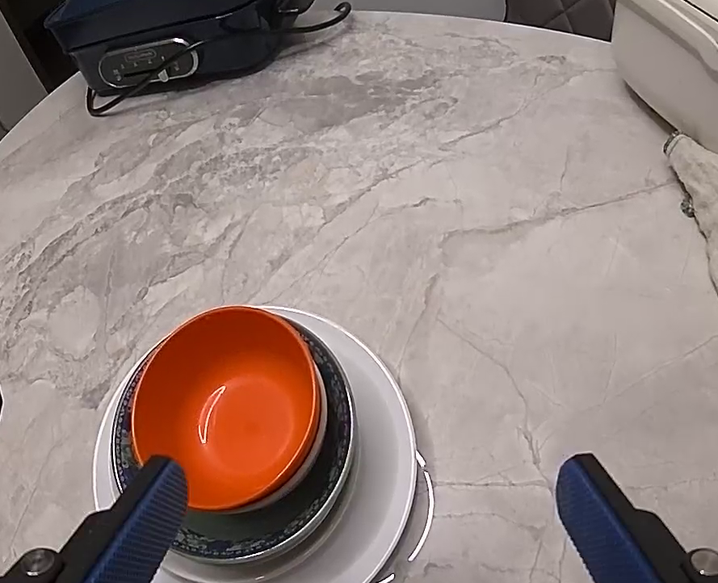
Next: depth of the point at (673, 509) minus depth of the point at (617, 531). (Unit: meters) A rough figure will do. Number only. 0.17
Depth comparison between the point at (18, 102) and the point at (527, 509): which is farther? point at (18, 102)
depth of the point at (19, 112)
(Unit: meters) A rough figure will do. Number only. 1.81
What is the true 3D distance from the point at (527, 509) to the point at (195, 542) (meters)? A rough figure will do. Number only. 0.19
What's nearer the camera in this picture, the point at (195, 542) or the point at (93, 308)? point at (195, 542)
What's the spatial distance between the point at (673, 509) and the point at (18, 102) (meters)? A rough figure will do. Number only. 2.57
